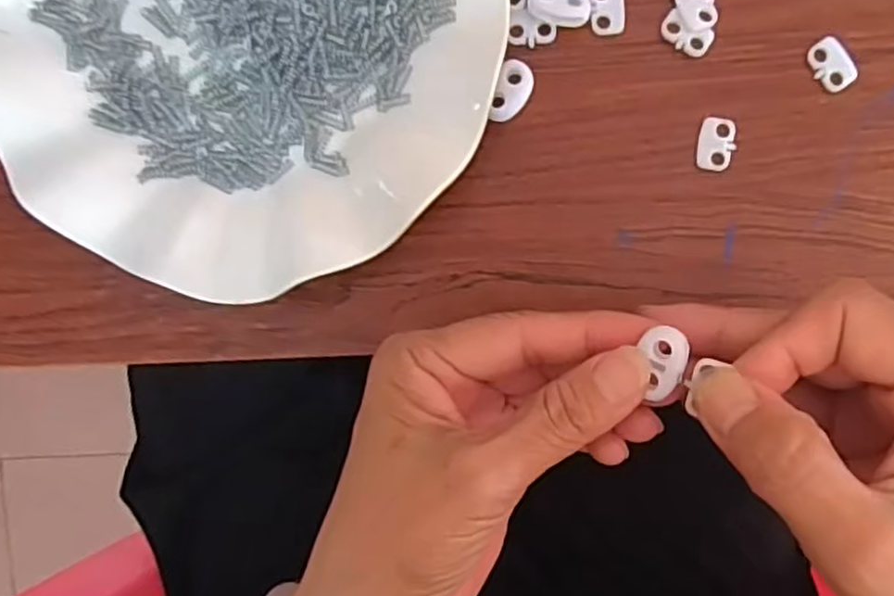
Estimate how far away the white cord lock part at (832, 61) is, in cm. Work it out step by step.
Edge pixels: (816, 41), (845, 90)
Real span ≈ 2.0 cm
Apparent span = sqrt((845 - 816)^2 + (90 - 41)^2) = 57 px
Focal length ≈ 710 px
Distance from the camera = focal length * real span / apparent span = 710 * 2.0 / 57 = 24.9 cm
